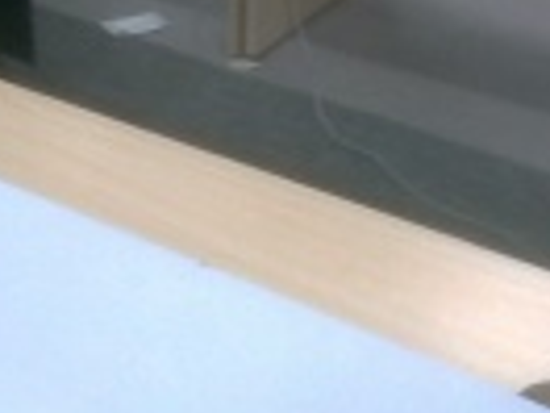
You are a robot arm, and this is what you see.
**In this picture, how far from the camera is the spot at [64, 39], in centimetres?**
191.0 centimetres

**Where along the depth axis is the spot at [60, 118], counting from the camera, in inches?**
19.6 inches

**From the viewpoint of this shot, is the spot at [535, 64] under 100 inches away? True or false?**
true

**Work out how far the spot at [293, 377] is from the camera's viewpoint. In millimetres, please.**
329 millimetres

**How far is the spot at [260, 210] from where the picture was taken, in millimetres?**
440 millimetres

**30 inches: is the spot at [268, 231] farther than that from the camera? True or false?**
false

